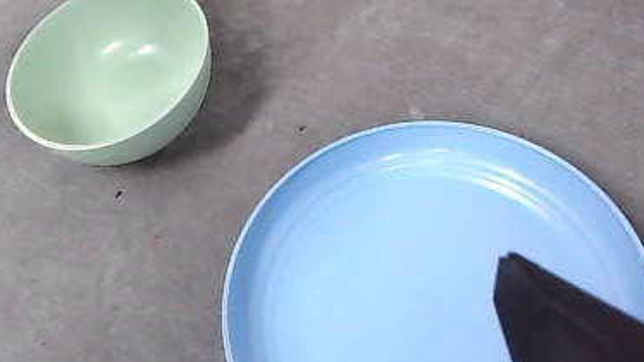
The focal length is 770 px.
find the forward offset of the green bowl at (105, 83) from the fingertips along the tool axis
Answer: 411 millimeters
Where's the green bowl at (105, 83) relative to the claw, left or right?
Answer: left
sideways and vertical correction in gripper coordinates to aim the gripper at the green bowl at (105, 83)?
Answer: 74 millimeters to the left, then 120 millimeters down
